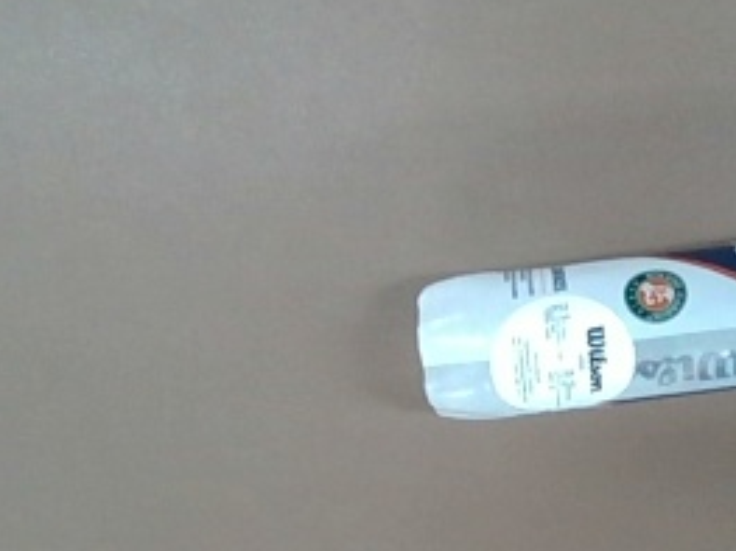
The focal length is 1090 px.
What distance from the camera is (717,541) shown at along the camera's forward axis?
1.923ft

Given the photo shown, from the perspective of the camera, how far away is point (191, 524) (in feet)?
2.057

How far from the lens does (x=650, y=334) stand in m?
0.508

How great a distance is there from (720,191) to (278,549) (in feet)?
1.040

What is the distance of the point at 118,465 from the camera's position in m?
0.629

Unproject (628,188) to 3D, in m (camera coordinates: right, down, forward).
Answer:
(0.140, -0.047, 0.572)

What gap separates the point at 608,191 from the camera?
1.883 ft

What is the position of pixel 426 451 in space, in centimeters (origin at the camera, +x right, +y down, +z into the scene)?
(3.4, 9.9, 60.4)

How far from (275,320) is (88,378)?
11.0cm

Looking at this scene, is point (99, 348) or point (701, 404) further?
point (99, 348)

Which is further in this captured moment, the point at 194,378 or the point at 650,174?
the point at 194,378

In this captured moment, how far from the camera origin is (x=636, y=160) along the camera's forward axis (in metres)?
0.570

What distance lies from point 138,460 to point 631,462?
0.905ft

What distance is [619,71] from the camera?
0.566 m

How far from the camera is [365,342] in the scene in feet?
1.973

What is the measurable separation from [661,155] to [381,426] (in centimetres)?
21.3

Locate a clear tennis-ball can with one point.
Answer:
(636, 334)

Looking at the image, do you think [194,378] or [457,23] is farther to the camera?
[194,378]
